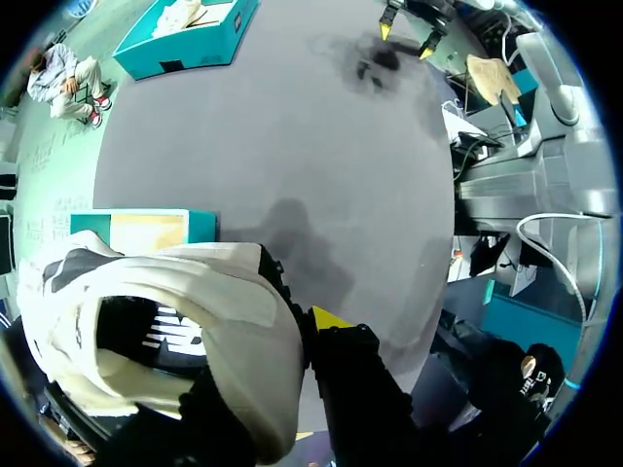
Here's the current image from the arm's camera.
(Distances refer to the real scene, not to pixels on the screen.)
> Find the distance between the point at x=195, y=95 and the point at x=207, y=148.
0.151 metres
> What is the distance between the camera and the point at x=311, y=105?
0.390 metres
> Distance from the point at x=274, y=158 to the point at x=311, y=105?
0.152 metres
> Report the point-to-point distance between the point at x=393, y=135 and the point at x=214, y=120.
0.411 metres
> Tell me the distance between the camera and the point at x=214, y=120.
0.359 metres
> If I'm looking through this camera, how far away is the point at x=207, y=148?
0.361 metres
> Tell me how far into the scene the point at x=393, y=135 sits, measured from the camera.
0.426 metres
